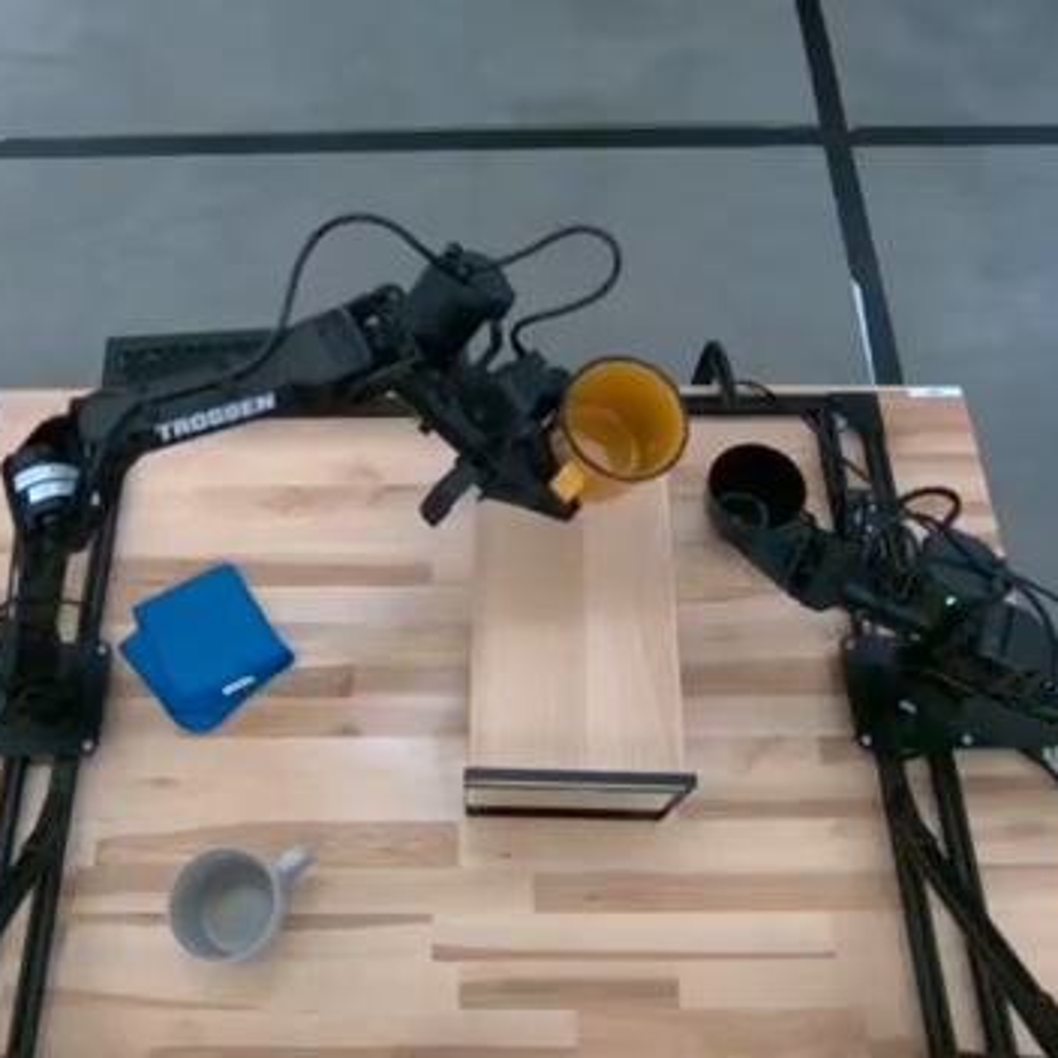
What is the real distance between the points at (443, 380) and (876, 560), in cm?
42.1
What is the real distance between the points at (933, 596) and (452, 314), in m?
0.463
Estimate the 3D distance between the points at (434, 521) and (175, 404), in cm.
21.4
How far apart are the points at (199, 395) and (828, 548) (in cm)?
51.8
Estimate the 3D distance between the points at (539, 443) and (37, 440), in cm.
39.3
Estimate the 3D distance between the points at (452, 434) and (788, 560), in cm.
32.5
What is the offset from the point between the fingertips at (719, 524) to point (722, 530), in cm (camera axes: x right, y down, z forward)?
0.1, 0.6, -0.8
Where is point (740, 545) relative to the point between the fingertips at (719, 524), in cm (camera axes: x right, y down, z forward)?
1.5, 2.0, -1.5
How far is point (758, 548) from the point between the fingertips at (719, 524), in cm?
4.3
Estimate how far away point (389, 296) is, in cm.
76.3
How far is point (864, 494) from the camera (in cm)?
84.3
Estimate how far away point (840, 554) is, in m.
0.794
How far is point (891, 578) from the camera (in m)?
0.856
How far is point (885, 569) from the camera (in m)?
0.860
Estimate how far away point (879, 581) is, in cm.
85.5
